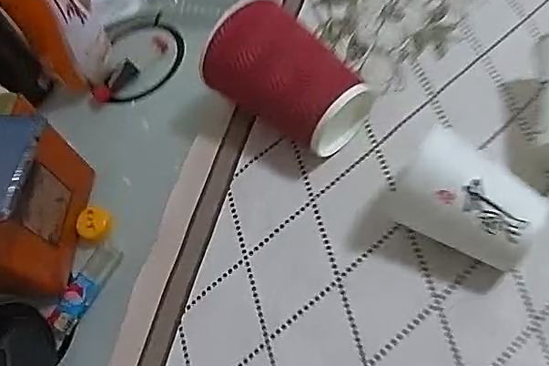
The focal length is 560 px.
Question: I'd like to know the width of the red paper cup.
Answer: 2.8 inches.

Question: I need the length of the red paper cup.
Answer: 5.1 inches.

